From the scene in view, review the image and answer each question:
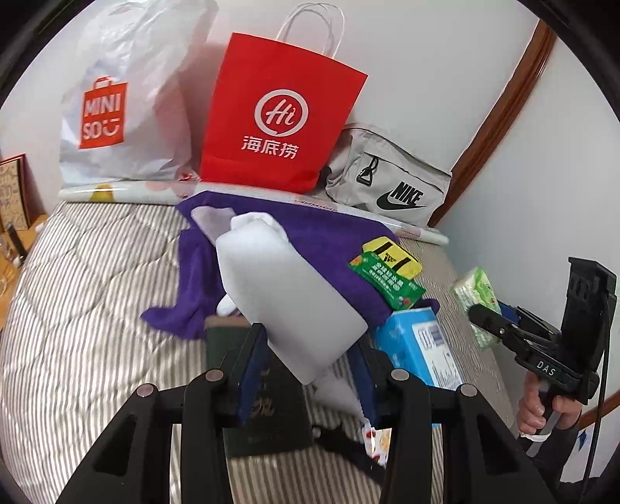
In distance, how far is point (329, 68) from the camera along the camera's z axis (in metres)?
0.27

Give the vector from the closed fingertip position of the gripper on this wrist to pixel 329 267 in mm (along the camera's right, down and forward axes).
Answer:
(36, -37, 235)

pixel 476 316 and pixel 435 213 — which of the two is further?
pixel 435 213

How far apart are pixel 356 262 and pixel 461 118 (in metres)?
0.57

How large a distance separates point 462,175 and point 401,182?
0.36 metres

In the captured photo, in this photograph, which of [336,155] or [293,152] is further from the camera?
[336,155]

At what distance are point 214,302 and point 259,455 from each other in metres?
0.15

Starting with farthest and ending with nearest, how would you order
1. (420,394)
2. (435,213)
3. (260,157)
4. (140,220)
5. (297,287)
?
(435,213)
(260,157)
(140,220)
(297,287)
(420,394)

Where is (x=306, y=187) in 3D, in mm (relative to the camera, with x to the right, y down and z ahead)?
(1, -161, 451)

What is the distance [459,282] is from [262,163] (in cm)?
35.6

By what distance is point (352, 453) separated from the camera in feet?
0.66

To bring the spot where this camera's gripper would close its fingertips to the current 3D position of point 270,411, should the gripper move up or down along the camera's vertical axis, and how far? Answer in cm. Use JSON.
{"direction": "down", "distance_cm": 7.2}

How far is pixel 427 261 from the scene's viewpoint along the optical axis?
0.52 metres

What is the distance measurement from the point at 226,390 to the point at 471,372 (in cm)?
47.5

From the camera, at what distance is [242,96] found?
0.928 ft

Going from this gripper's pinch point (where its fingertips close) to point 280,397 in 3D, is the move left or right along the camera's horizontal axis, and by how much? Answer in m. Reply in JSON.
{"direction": "left", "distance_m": 0.020}

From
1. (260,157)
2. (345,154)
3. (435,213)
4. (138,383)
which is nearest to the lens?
(138,383)

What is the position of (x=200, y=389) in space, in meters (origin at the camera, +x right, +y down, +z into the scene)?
(-0.034, 0.039, 0.065)

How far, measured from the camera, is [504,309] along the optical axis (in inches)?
7.61

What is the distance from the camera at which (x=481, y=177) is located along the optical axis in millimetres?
570

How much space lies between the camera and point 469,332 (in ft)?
1.38

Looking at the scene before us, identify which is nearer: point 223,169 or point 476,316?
point 476,316

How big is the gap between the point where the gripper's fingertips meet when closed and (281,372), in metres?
0.07

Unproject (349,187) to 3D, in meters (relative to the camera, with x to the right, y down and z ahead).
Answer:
(0.088, -0.164, 0.457)

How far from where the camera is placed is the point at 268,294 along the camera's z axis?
0.10 m

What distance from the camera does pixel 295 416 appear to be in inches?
6.28

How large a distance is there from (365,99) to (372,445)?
621 mm
